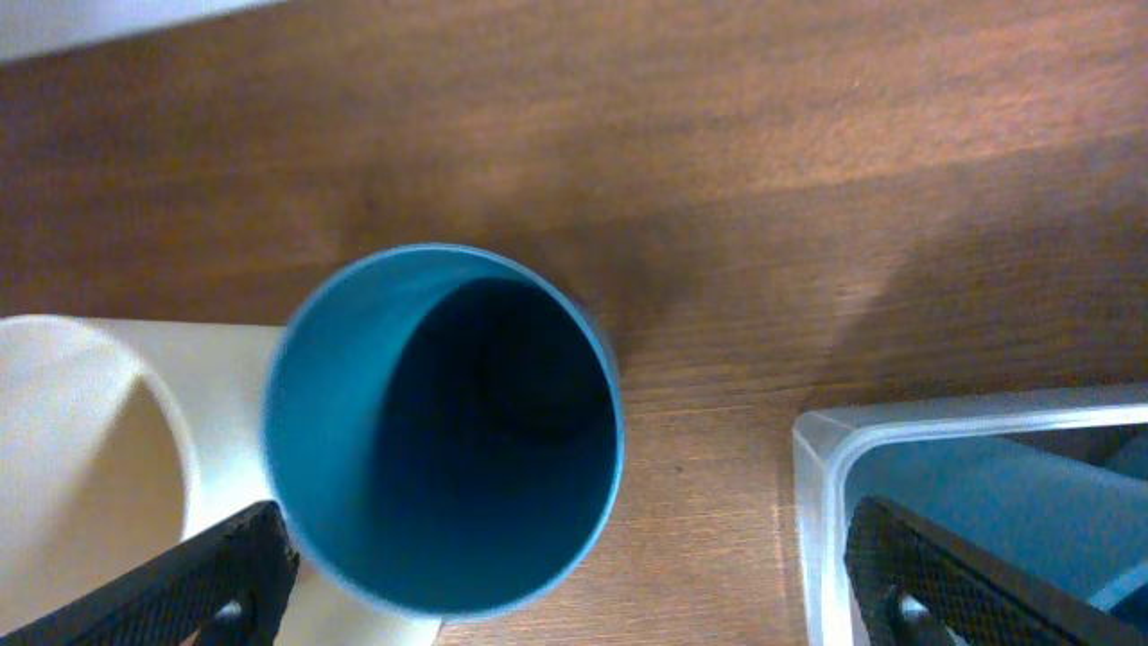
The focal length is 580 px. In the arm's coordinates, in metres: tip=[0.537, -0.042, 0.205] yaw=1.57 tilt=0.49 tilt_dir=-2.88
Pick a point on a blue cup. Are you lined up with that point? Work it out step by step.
Blue cup: pixel (443, 433)
Where the gripper would land: (627, 397)
Offset right in the image ~ -0.073 m
Offset up in the image ~ -0.010 m
Image right, in the arm's axes = (cos(yaw), sin(yaw)) = (cos(1.57), sin(1.57)) = (0.001, 1.000)
Image up, in the arm's axes = (-sin(yaw), cos(yaw)) = (-1.000, 0.001)
Move = offset right * image right + offset up * image up = -0.073 * (0.001, 1.000) + (-0.010) * (-1.000, 0.001) = (0.010, -0.073) m
Target = tip + move = (0.537, -0.042) + (0.010, -0.073) = (0.547, -0.115) m
Distance to move = sqrt(0.010**2 + (-0.073)**2) = 0.074 m
Lined up (within 0.02 m)? 0.074 >= 0.02, so no
